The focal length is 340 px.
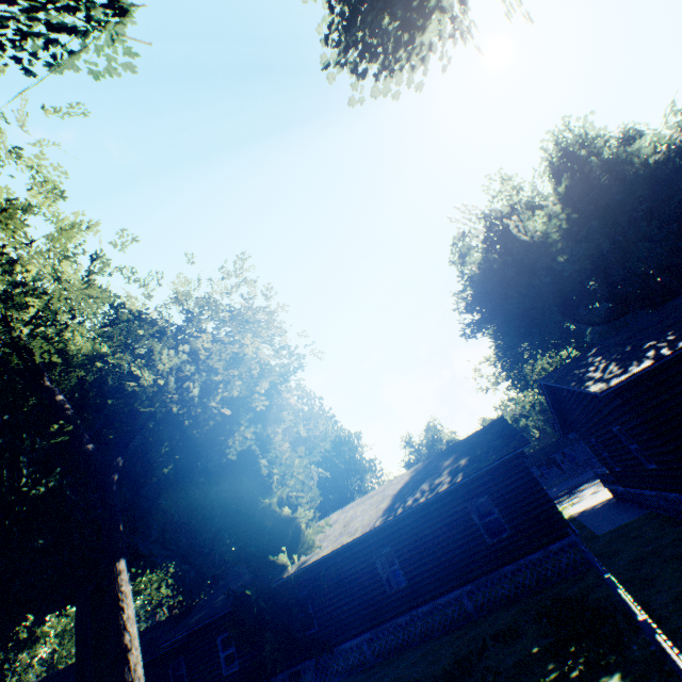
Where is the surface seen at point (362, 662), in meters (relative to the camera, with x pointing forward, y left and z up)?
(15.74, -1.01, -14.83)

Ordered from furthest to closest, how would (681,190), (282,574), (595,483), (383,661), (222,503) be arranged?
1. (595,483)
2. (681,190)
3. (222,503)
4. (282,574)
5. (383,661)

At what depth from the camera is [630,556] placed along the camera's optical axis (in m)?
11.6

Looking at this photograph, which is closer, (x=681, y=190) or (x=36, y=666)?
(x=681, y=190)

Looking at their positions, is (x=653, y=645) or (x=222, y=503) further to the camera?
(x=222, y=503)

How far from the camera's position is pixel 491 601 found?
532 inches

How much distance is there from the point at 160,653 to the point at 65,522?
19.3 meters

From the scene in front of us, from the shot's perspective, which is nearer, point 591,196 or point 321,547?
point 321,547

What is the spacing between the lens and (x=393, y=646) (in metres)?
14.5

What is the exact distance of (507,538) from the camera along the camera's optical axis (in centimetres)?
1388

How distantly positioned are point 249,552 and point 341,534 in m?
5.43

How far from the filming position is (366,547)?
16.2 metres

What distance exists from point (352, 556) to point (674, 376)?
47.8 feet

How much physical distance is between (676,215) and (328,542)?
2706 cm

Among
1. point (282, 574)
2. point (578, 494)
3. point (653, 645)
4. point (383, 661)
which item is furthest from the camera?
point (578, 494)

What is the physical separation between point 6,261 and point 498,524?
2779 cm

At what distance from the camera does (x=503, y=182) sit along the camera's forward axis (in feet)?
116

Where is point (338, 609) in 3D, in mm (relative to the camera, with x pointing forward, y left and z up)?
(15844, 124, -12452)

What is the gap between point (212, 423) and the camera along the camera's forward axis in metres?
13.0

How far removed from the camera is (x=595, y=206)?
21438 millimetres

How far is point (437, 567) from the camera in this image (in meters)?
14.6

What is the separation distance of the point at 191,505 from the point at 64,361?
30.5ft

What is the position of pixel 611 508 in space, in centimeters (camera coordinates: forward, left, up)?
(2017, -1598, -993)
